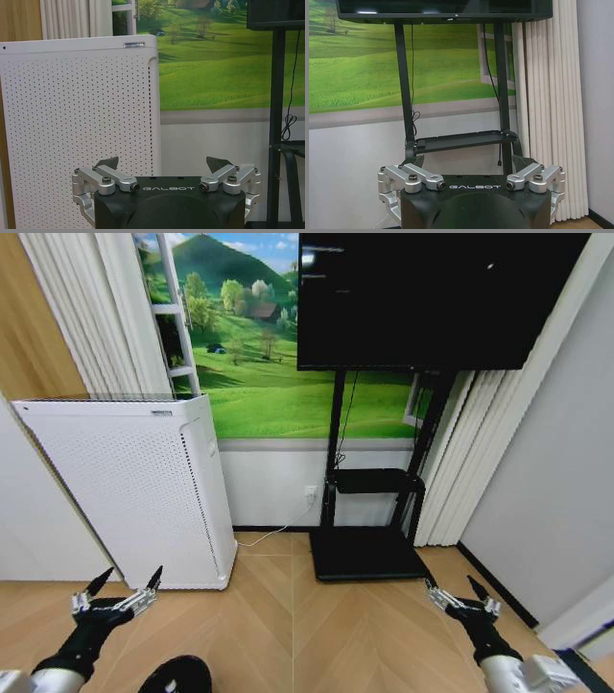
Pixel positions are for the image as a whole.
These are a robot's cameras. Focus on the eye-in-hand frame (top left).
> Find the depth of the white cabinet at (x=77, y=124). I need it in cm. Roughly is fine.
About 65 cm
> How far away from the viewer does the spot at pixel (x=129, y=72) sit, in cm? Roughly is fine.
About 62 cm
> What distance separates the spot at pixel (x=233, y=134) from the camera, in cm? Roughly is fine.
About 113 cm
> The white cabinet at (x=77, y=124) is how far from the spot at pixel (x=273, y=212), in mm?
About 1109 mm
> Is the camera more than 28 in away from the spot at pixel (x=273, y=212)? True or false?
True
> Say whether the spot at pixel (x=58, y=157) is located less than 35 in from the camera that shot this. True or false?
True
